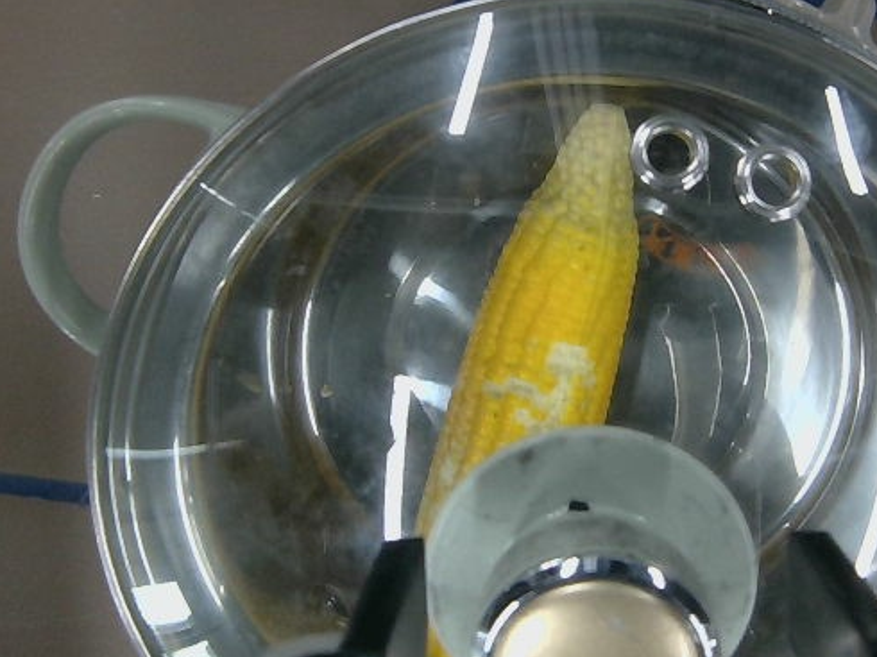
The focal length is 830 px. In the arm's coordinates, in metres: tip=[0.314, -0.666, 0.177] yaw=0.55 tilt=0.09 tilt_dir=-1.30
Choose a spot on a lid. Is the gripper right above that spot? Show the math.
Lid: at (854, 341)
Going straight down, the gripper lands at: (605, 575)
Offset right in the picture ~ 0.081 m
Offset up in the picture ~ 0.019 m
Picture right, in the arm's axes = (cos(yaw), sin(yaw)) = (cos(0.55), sin(0.55)) = (0.853, 0.523)
Picture up, in the arm's axes = (-sin(yaw), cos(yaw)) = (-0.523, 0.853)
Move = offset right * picture right + offset up * picture up = 0.081 * (0.853, 0.523) + 0.019 * (-0.523, 0.853) = (0.059, 0.059) m
New position = tip + move = (0.314, -0.666) + (0.059, 0.059) = (0.373, -0.607) m
Distance to move = sqrt(0.059**2 + 0.059**2) = 0.083 m
Lined up (within 0.02 m)? 0.083 >= 0.02, so no
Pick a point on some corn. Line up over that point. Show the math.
Corn: at (544, 346)
Going straight down, the gripper lands at: (605, 575)
Offset right in the picture ~ -0.014 m
Offset up in the picture ~ 0.021 m
Picture right, in the arm's axes = (cos(yaw), sin(yaw)) = (cos(0.55), sin(0.55)) = (0.853, 0.523)
Picture up, in the arm's axes = (-sin(yaw), cos(yaw)) = (-0.523, 0.853)
Move = offset right * picture right + offset up * picture up = -0.014 * (0.853, 0.523) + 0.021 * (-0.523, 0.853) = (-0.023, 0.011) m
New position = tip + move = (0.314, -0.666) + (-0.023, 0.011) = (0.291, -0.655) m
Distance to move = sqrt((-0.023)**2 + 0.011**2) = 0.025 m
Already lined up (within 0.02 m)? 0.025 >= 0.02, so no
